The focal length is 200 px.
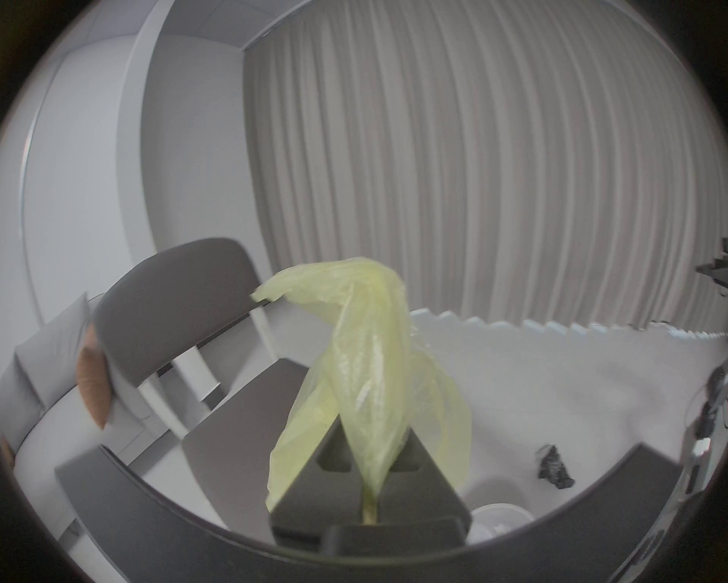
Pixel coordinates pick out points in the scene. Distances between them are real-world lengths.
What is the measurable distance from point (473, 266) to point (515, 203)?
465 millimetres

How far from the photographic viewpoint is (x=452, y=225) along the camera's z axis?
3.699 ft

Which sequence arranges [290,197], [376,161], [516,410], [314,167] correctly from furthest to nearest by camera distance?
1. [290,197]
2. [314,167]
3. [376,161]
4. [516,410]

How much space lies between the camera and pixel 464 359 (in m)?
0.99

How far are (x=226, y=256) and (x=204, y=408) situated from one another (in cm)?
100.2

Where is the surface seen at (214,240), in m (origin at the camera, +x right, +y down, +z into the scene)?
(-0.351, -0.124, 0.384)

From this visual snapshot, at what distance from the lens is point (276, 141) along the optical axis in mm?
1333

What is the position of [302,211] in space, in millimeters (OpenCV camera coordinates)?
(-503, -663, 1499)

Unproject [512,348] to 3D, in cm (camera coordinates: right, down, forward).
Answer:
(87.4, 32.7, 96.9)

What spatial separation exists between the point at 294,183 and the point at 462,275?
1.47 metres

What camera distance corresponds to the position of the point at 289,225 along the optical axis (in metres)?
1.63

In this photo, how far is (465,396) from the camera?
0.78 m

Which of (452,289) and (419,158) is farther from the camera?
(452,289)

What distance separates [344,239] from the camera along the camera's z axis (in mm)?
1466

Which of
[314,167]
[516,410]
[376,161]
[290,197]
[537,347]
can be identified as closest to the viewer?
[516,410]

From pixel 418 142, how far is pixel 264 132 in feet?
4.55

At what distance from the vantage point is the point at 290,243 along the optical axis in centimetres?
170.4

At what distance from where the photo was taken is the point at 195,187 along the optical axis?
1.18 meters

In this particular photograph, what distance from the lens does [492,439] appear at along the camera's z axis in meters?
0.57

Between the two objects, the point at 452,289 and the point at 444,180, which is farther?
the point at 452,289

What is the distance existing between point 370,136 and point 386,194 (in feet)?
1.34

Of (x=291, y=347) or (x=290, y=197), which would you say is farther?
(x=290, y=197)

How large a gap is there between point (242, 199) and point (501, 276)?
2.23 metres
